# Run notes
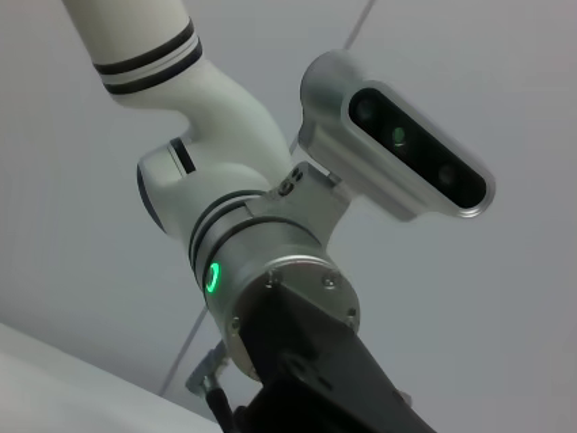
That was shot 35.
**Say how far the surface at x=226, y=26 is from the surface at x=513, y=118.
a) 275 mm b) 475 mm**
a)

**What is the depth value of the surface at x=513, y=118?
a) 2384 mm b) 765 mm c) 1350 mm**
b)

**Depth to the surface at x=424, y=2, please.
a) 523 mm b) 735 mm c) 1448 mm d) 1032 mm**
b)

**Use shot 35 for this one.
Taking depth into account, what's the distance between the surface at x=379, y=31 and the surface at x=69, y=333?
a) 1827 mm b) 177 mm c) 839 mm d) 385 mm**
d)

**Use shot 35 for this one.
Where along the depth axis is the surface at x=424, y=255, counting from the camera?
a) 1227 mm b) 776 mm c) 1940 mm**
b)

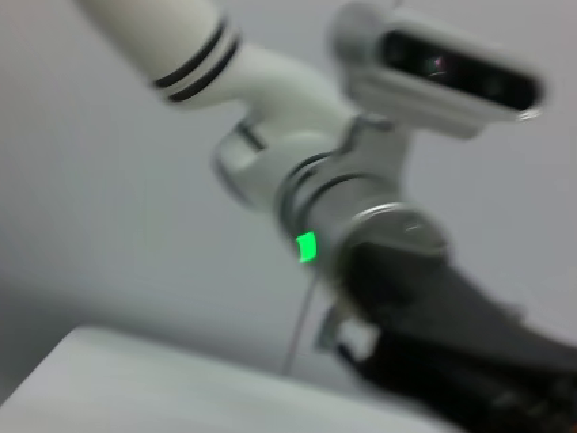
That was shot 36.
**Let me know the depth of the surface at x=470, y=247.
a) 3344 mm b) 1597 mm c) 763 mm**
c)

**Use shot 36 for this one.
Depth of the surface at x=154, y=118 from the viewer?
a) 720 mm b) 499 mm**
a)

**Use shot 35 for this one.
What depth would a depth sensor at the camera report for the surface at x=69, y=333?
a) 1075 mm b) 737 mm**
b)

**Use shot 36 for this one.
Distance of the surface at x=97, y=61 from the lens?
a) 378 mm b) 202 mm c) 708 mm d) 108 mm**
c)

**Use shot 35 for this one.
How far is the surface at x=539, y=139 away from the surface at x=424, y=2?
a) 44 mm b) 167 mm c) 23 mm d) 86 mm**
b)

